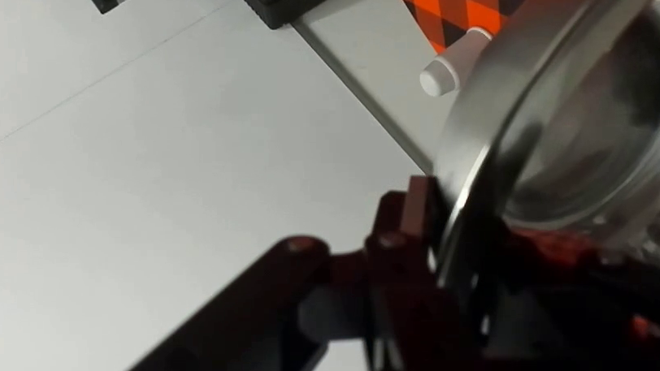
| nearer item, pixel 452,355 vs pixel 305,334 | Pixel 452,355. |
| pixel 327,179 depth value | 1.45 m. |
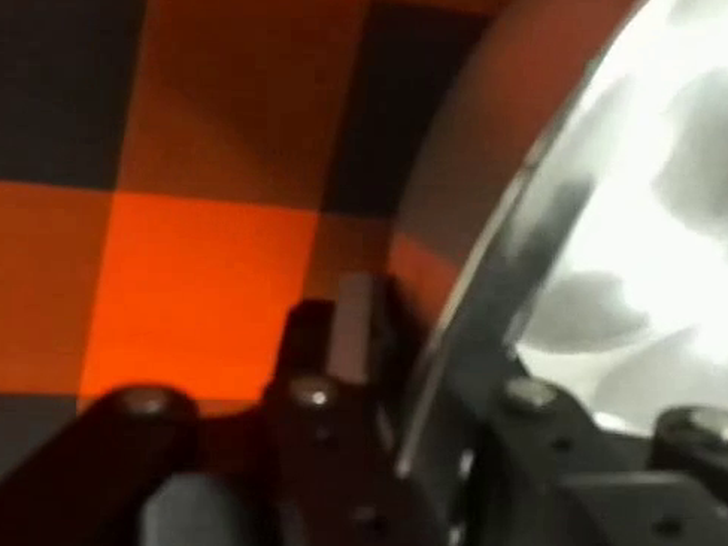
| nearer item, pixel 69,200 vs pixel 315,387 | Pixel 315,387. |
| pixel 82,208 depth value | 0.19 m. |
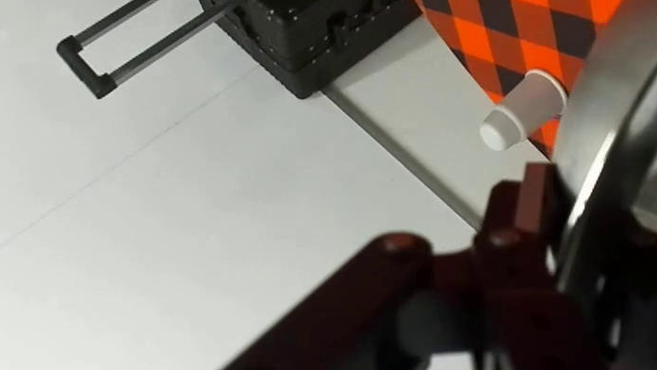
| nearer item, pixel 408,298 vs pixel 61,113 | Pixel 408,298. |
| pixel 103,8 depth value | 1.84 m. |
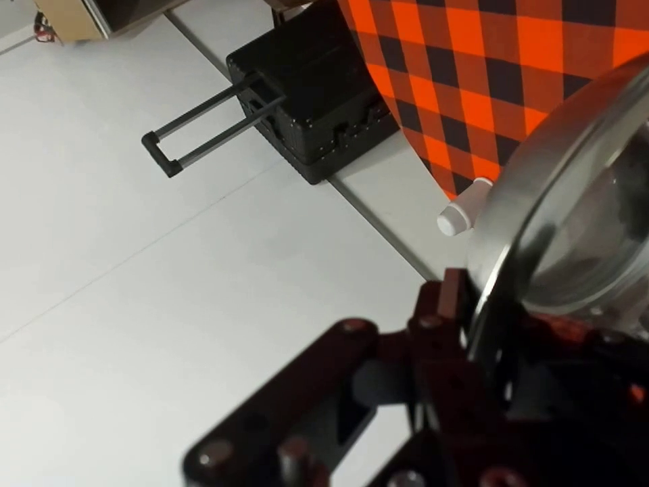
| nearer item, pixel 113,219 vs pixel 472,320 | Pixel 472,320. |
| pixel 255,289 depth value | 1.47 m. |
